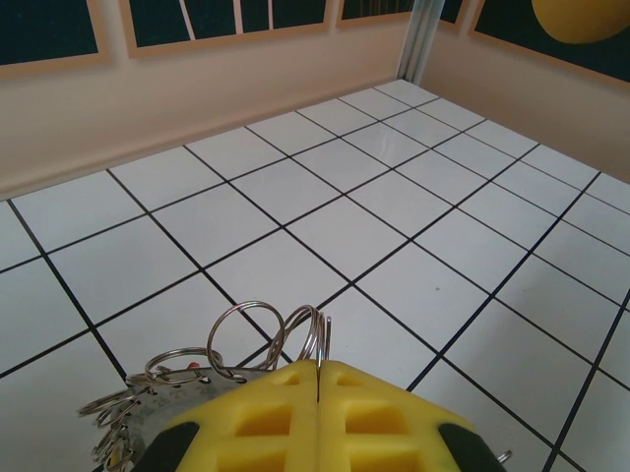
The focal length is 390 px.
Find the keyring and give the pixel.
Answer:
(324, 339)

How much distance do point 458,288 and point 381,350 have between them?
0.379ft

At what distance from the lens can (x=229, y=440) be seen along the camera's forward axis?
6.0 cm

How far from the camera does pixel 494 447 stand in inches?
10.84

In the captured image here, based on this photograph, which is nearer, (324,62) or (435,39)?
(324,62)

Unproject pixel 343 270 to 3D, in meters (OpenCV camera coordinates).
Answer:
(0.029, 0.032, 0.383)

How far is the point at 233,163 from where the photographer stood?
495 mm

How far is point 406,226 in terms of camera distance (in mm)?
447

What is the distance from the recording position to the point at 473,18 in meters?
0.73

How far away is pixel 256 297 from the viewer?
347 millimetres

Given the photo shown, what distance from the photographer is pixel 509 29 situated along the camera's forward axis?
2.277 feet

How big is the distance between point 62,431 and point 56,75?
349 millimetres

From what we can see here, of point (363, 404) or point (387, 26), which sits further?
point (387, 26)

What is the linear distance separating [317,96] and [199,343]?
0.53 metres

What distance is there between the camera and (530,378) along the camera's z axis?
32.1cm

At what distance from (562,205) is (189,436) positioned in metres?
0.59

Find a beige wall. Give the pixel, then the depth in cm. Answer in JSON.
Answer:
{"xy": [197, 98], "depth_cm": 53.4}

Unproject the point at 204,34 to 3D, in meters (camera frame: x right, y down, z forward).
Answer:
(-0.139, -0.259, 0.492)

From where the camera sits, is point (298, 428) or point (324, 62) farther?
point (324, 62)
